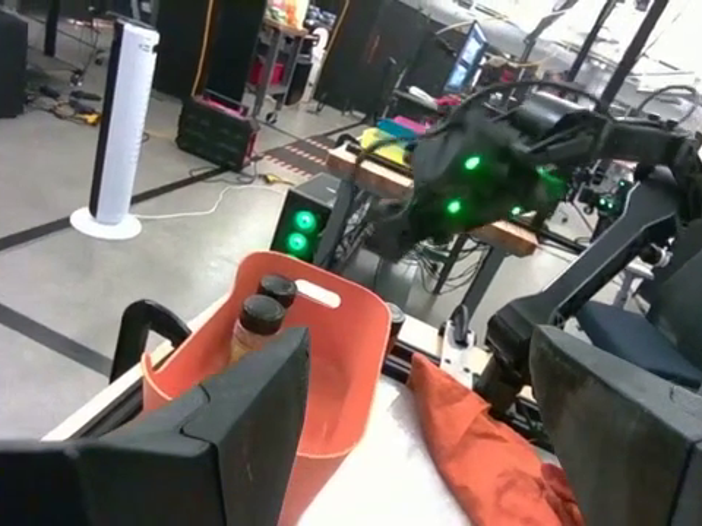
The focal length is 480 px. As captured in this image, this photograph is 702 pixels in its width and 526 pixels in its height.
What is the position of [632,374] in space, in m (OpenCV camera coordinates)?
(0.047, 0.019, 0.076)

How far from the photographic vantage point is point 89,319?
173.0 cm

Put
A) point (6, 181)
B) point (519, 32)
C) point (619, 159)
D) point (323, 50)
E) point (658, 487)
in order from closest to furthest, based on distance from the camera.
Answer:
point (658, 487) → point (619, 159) → point (6, 181) → point (519, 32) → point (323, 50)

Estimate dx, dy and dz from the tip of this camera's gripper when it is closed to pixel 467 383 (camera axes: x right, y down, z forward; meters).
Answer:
(0.147, 0.150, 0.549)

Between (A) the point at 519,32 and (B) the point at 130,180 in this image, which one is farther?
(A) the point at 519,32

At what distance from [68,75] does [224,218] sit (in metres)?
2.208

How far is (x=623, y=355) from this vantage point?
173.3cm

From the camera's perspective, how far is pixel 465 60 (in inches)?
116.20

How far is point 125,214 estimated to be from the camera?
2.289 metres

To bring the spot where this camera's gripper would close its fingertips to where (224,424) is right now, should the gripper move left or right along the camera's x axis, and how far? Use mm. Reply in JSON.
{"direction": "left", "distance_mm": 34}

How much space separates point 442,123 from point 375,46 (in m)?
4.717

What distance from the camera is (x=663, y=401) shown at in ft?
0.217

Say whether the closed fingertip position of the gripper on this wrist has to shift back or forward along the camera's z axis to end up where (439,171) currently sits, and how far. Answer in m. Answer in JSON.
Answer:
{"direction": "forward", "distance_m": 0.301}

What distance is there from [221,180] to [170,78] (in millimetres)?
1286

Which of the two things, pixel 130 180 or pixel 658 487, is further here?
pixel 130 180

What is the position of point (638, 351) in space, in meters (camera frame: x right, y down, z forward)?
(1.137, 0.350, 1.791)

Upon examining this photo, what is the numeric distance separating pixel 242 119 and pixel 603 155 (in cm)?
315.8

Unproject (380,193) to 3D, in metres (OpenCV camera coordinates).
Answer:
(0.106, -0.241, 1.648)

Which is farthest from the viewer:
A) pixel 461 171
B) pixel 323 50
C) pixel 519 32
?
pixel 323 50

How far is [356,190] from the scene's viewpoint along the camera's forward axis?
173.3 centimetres

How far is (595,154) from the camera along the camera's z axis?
0.425 m

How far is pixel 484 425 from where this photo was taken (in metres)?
0.564

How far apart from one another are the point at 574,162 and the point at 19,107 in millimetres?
3502

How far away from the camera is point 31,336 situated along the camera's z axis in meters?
1.570

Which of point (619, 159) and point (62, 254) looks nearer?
point (619, 159)

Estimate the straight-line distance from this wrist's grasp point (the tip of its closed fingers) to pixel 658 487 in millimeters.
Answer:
54

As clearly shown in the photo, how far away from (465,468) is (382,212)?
298 mm
